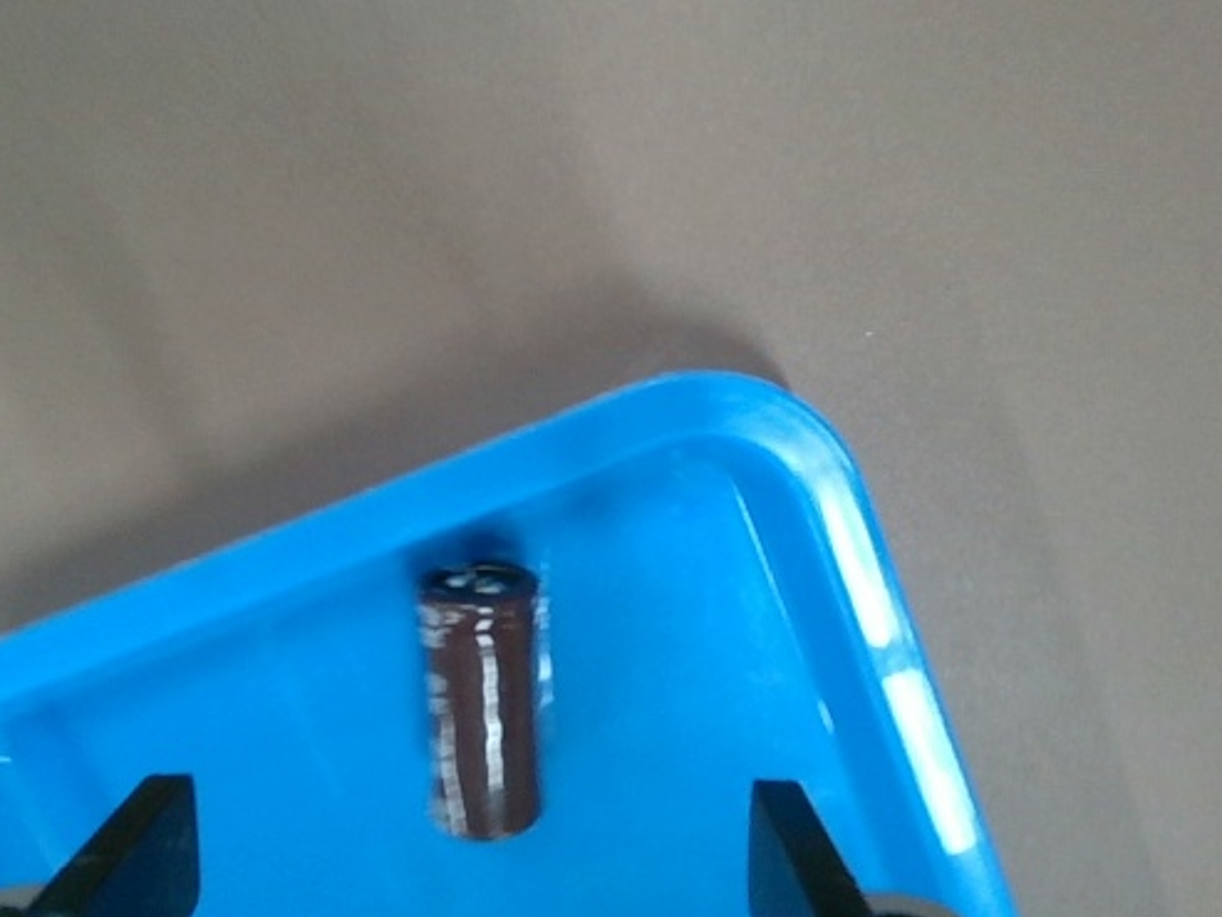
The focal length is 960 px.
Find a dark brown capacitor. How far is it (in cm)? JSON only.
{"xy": [479, 697], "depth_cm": 21.9}
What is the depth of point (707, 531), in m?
0.236
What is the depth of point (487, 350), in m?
0.231
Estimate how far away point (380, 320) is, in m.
0.231
